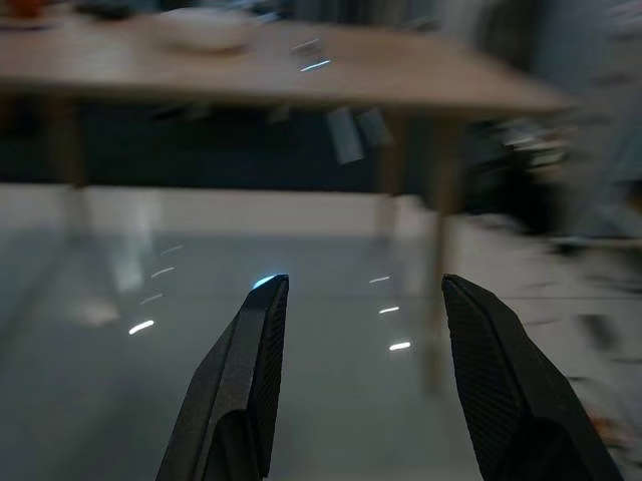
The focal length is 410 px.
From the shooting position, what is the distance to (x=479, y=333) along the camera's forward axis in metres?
0.084

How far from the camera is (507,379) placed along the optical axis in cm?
7.3

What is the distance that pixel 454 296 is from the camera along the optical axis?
0.319 ft

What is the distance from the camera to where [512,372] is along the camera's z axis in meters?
0.073

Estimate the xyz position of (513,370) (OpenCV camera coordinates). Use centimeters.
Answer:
(3.5, 2.5, 7.3)

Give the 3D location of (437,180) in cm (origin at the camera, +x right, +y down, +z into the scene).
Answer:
(23.7, -10.0, 82.0)

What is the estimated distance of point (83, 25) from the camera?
871 mm

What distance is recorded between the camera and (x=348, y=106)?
594 mm

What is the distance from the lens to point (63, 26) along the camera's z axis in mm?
853

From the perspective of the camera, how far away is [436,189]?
32.55 inches

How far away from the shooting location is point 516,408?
2.75 inches
